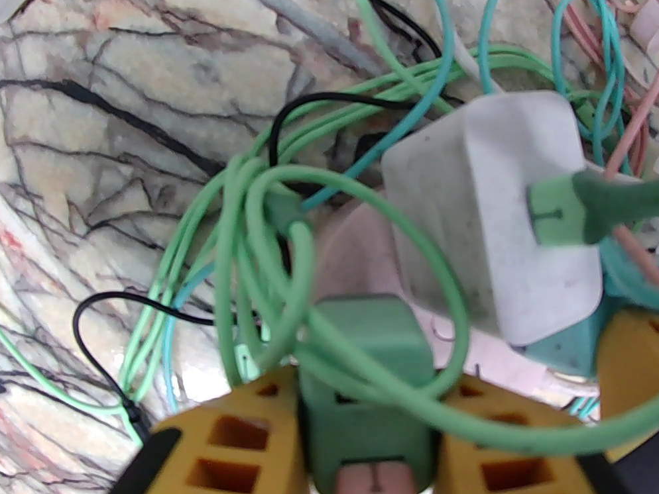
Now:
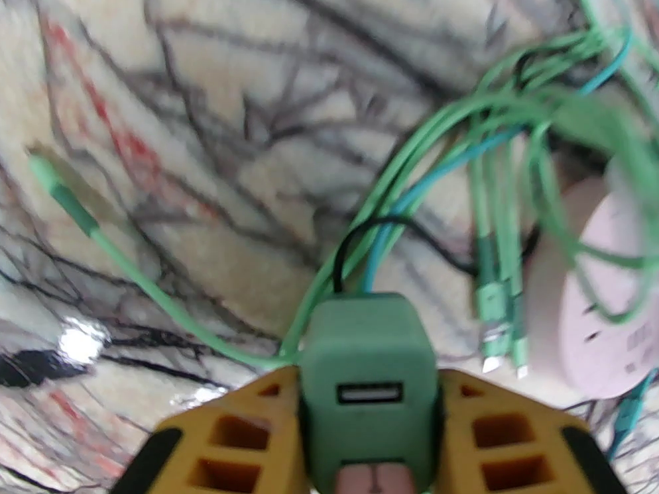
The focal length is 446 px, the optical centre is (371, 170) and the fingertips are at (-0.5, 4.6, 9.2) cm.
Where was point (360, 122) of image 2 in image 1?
[153, 211]
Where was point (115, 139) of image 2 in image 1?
out of view
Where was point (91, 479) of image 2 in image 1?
[22, 468]
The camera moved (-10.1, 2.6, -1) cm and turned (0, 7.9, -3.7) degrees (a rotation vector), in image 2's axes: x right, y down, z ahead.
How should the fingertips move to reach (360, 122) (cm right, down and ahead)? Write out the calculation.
Match in image 1: (153, 211)
Lens distortion: too large to triangulate
Depth: about 15.1 cm
Right of the camera = (x - centre x) * depth / focal length = (360 - 371) * 15.1 / 446 = -0.4 cm
Down from the camera = (y - centre y) * depth / focal length = (122 - 170) * 15.1 / 446 = -1.6 cm
From the fingertips = (right, down, depth) - fingertips = (-0.4, -1.6, 15.1) - (-0.5, 4.6, 9.2) = (0.1, -6.2, 5.9) cm
Between the fingers? no
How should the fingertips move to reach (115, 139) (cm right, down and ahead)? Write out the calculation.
Match in image 1: out of view, so can't triangulate
Depth: about 12.2 cm
Right of the camera: about -8.1 cm
Down from the camera: about -1.0 cm
From the fingertips = (right, down, depth) - fingertips = (-8.1, -1.0, 12.2) - (-0.5, 4.6, 9.2) = (-7.6, -5.6, 3.0) cm
Between the fingers? no
